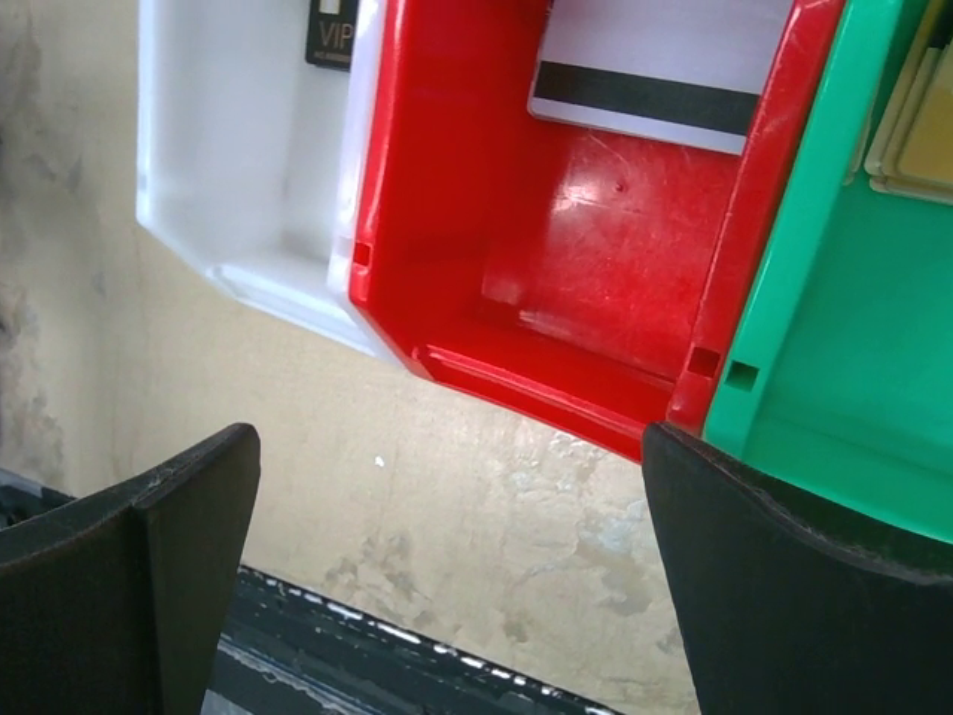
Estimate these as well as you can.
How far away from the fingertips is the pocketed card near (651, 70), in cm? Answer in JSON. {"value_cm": 14.9}
